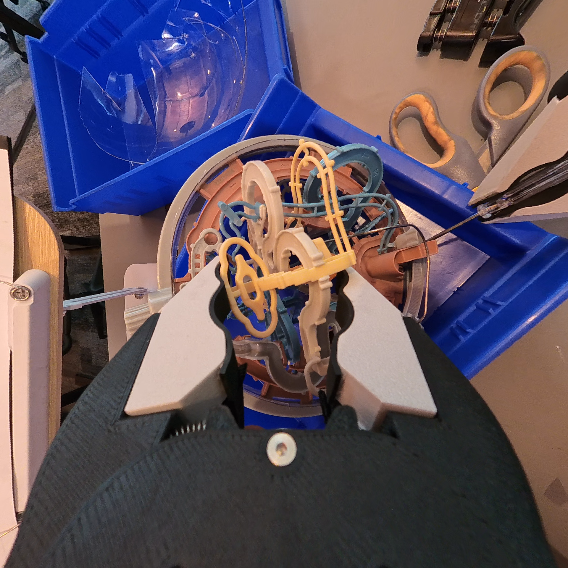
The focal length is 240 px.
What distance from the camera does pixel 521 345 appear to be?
203 mm

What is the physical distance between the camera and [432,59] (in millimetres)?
214

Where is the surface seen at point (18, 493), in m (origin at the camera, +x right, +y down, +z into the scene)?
(-0.214, 0.169, 0.192)

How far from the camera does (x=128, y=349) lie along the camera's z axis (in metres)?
0.076

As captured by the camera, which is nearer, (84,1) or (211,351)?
(211,351)

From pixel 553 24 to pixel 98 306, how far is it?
1.955 m

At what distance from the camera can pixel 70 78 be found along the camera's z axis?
0.316 metres

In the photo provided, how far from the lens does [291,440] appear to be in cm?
5.1

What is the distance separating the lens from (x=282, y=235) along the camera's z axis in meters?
0.119

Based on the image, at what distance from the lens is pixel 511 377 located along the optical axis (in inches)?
8.16

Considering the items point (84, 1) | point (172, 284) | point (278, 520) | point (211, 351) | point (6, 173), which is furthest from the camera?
point (84, 1)

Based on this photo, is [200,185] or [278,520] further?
[200,185]

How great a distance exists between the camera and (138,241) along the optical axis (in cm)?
37.7

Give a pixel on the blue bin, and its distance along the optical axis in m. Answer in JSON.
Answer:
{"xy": [479, 295], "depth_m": 0.174}

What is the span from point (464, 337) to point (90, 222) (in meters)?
2.143

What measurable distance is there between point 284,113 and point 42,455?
13.59 inches

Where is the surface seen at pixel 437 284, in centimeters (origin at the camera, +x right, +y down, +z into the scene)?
(14.2, 0.0, 21.9)

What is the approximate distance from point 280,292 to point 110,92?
1.203 ft
